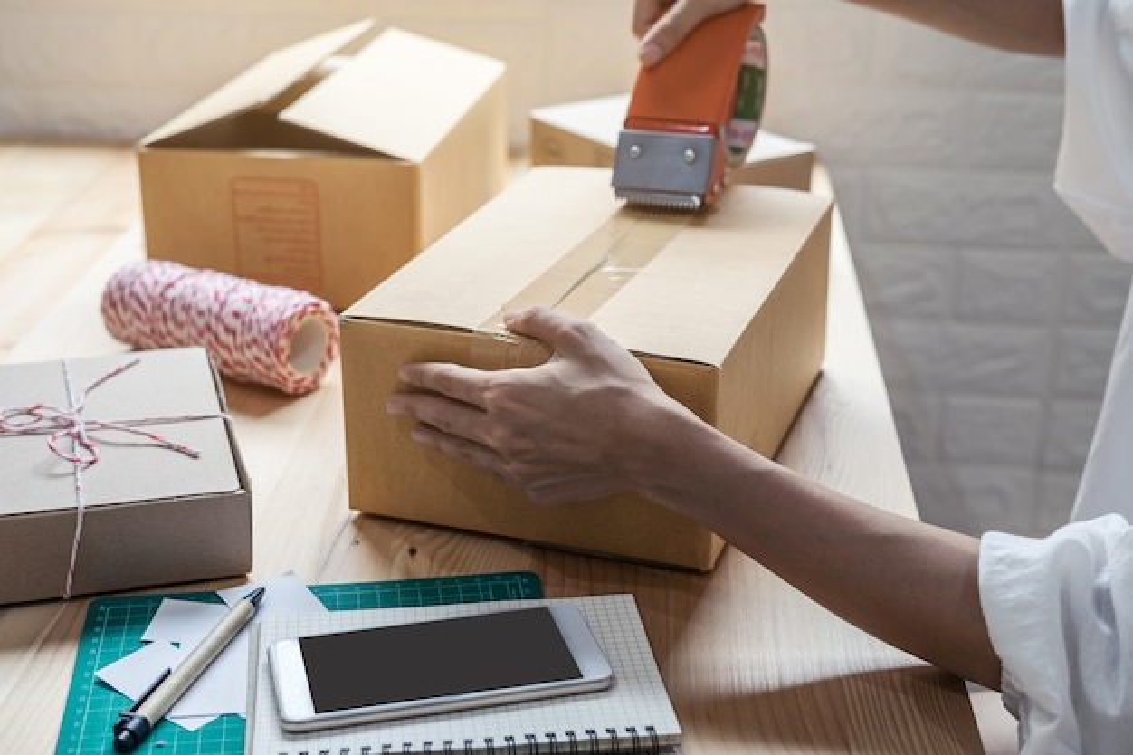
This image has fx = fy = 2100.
the white smartphone observed depth: 0.952 m
depth to the brown corrugated cardboard at pixel [632, 290]: 1.106 m
camera range to the surface at [219, 591]: 1.036 m
sensor-to-surface at [822, 381] distance: 1.281 m
the surface at [753, 616] distance from viewpoint: 1.032 m
lens-to-surface at [545, 248] distance: 1.160 m
